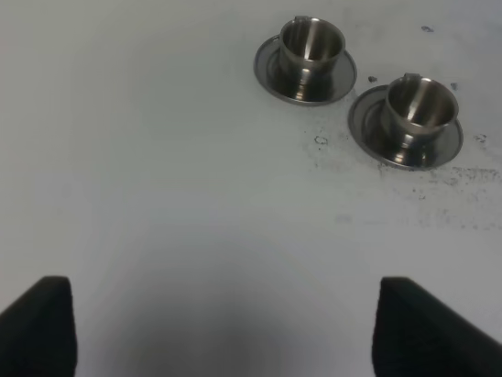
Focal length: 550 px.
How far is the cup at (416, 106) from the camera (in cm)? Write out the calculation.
Physical size ≈ 6.0 cm
Edges: (387, 135), (441, 84)
Apparent size = √((441 - 387)² + (135 - 84)²) = 74 px
Depth = focal length × physical size / apparent size = 550 × 6.0 / 74 = 44.6 cm
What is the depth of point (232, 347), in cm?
35.6
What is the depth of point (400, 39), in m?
0.563
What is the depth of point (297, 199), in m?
0.431
